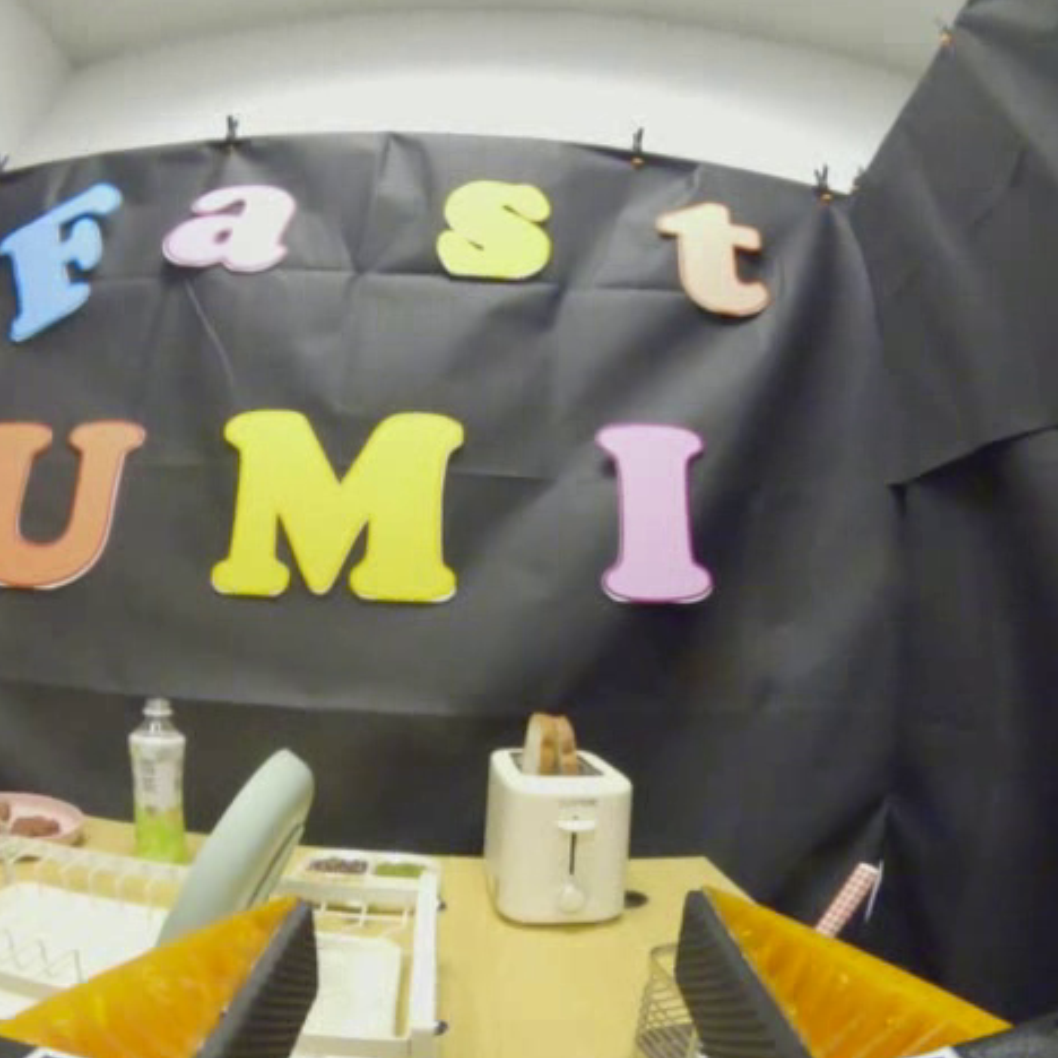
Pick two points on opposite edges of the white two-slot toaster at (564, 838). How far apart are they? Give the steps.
Real size ≈ 13.2 cm
Endpoints: (487, 834), (627, 842)
Size in pixels = √((627 − 487)² + (842 − 834)²) = 140 px
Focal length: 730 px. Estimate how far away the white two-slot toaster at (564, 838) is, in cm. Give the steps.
Distance = focal length × real size / size in pixels = 730 × 13.2 / 140 = 68.8 cm
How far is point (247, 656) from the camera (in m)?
0.954
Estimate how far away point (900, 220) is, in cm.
92.1
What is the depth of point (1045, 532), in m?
0.687
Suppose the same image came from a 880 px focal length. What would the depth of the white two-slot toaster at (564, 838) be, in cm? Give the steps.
Distance = focal length × real size / size in pixels = 880 × 13.2 / 140 = 83.0 cm
